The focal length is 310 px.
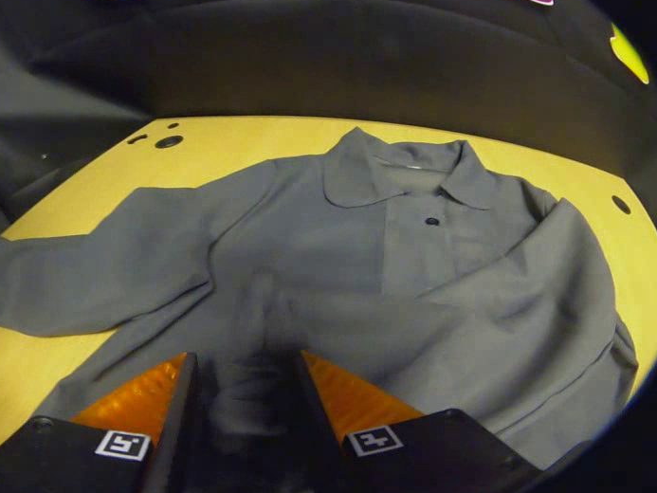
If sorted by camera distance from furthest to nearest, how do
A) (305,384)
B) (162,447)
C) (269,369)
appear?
(269,369) → (305,384) → (162,447)

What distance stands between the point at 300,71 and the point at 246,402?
0.52 metres

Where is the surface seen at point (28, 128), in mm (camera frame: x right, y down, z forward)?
(-652, -310, 384)

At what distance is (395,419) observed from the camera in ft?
0.28

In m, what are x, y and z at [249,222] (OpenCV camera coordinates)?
(-0.085, -0.030, 0.321)

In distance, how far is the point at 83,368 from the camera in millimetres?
154

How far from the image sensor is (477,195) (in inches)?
13.80

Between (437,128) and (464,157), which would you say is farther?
(437,128)

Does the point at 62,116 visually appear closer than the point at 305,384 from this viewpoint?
No

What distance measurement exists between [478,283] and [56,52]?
84.9cm

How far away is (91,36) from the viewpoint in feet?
1.01

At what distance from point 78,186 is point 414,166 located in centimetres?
54.3

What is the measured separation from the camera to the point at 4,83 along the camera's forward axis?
0.27m

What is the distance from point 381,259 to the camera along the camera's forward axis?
285 millimetres

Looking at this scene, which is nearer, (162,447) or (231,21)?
(162,447)

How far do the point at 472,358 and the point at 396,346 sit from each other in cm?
5.9

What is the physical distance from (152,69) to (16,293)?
0.51 m

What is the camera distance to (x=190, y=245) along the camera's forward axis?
27.0cm

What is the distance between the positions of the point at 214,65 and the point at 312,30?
0.19m

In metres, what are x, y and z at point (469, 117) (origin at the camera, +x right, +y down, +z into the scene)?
(0.277, -0.247, 0.466)

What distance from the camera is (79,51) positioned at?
0.33 m

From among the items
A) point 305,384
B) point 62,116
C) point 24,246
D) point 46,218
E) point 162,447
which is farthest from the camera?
point 62,116

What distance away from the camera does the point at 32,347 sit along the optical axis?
164 mm
